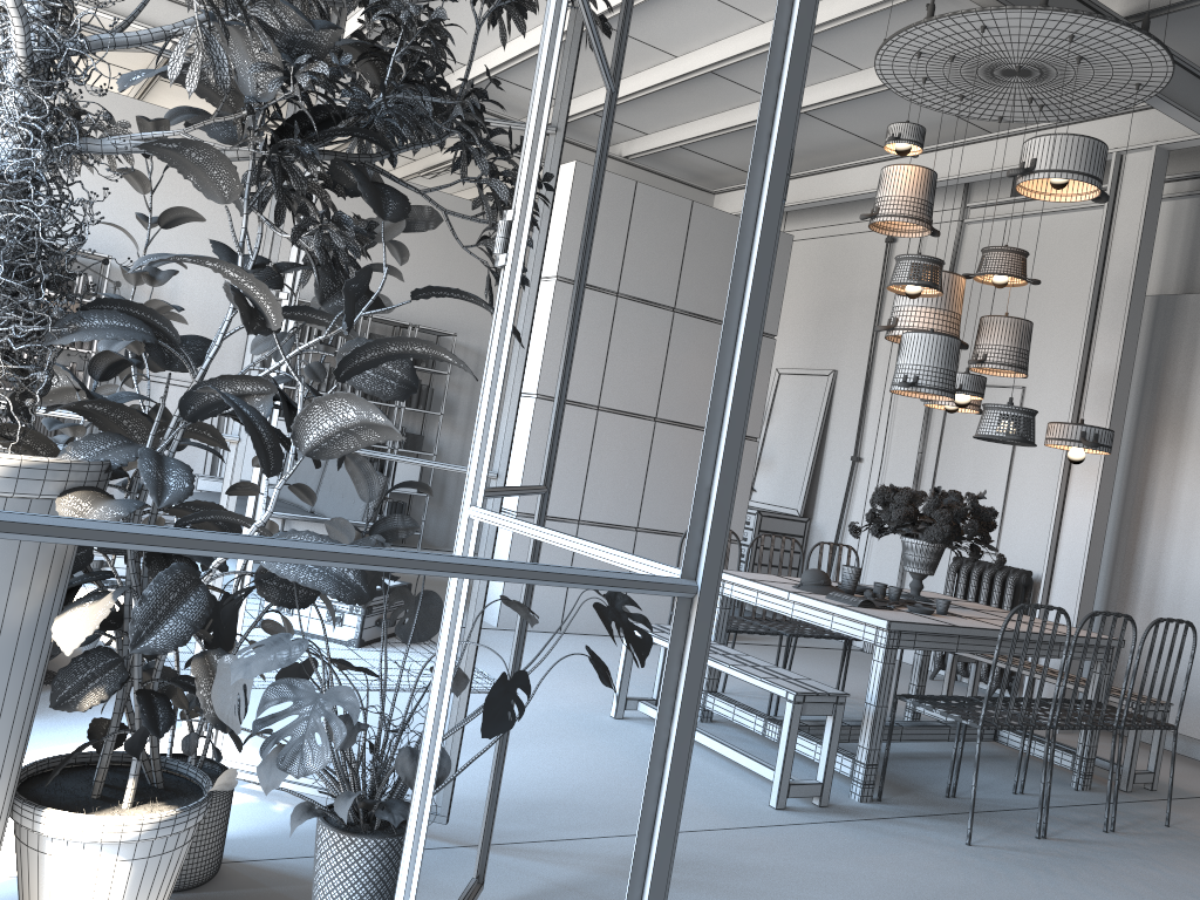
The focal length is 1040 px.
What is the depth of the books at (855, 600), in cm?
488.1
